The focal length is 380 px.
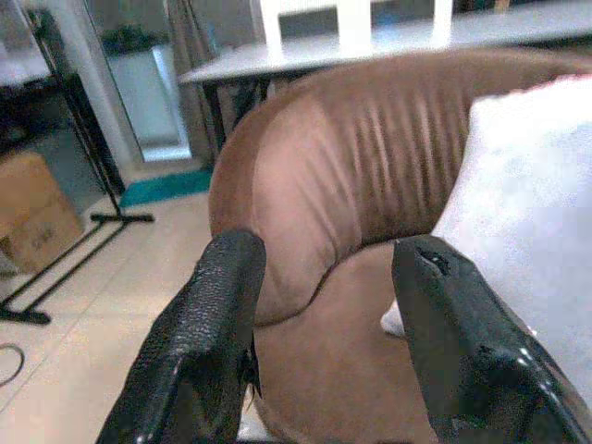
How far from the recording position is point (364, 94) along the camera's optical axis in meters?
0.755

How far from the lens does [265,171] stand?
0.630 meters

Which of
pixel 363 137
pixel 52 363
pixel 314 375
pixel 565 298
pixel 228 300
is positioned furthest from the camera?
pixel 52 363

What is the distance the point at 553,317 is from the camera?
41.9cm

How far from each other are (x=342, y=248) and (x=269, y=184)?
22.8 centimetres

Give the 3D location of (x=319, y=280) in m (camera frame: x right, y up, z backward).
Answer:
(0.035, -0.113, -0.729)

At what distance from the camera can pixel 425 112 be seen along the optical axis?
0.752m

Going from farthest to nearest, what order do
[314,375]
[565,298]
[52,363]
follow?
[52,363] → [314,375] → [565,298]

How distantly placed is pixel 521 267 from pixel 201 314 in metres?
0.465

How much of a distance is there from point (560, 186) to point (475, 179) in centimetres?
10.2

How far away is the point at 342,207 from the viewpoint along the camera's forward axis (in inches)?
29.20

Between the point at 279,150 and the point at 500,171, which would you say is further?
the point at 279,150

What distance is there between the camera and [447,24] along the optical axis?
1213mm

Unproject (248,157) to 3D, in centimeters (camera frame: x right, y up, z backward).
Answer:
(-9.0, 10.9, -63.9)

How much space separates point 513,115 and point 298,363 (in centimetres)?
48.5

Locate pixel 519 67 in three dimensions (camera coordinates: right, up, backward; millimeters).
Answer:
(429, 305, -739)

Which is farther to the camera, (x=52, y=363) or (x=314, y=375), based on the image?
(x=52, y=363)

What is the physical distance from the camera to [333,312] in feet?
2.159

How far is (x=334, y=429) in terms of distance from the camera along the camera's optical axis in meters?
0.494

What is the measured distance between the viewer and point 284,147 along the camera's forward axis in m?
0.669

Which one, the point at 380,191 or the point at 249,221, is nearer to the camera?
the point at 249,221

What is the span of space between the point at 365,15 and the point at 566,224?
124.6cm

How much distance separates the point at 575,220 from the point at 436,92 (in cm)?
41.8
